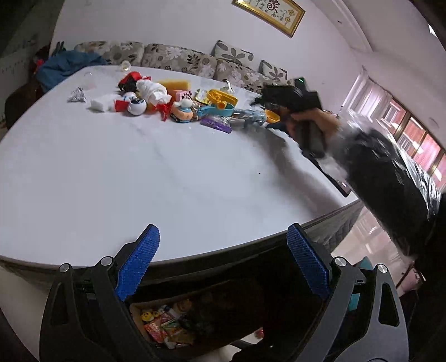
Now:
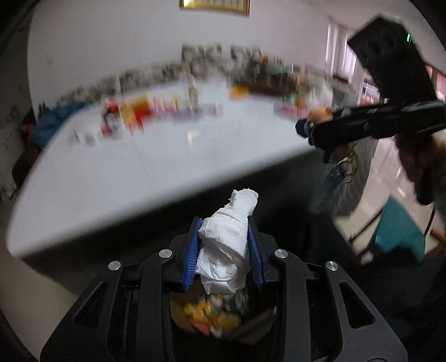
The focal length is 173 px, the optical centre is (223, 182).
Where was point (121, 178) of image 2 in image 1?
[131, 183]
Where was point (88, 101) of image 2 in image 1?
[106, 57]
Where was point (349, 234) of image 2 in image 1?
hidden
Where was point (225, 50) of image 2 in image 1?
[255, 61]
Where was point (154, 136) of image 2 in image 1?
[179, 134]
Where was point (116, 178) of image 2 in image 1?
[124, 180]
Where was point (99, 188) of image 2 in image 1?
[96, 187]
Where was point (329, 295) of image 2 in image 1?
on the gripper
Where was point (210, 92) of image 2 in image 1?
[239, 100]
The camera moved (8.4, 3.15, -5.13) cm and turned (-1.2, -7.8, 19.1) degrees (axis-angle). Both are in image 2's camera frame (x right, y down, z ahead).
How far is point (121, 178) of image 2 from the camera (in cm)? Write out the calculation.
In image 1: (131, 183)
Lens distortion: too large to triangulate
Depth by eye ≈ 22.9 cm
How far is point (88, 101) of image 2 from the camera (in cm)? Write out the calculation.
In image 1: (106, 57)
Lens distortion: too large to triangulate
Depth by eye ≈ 116.1 cm
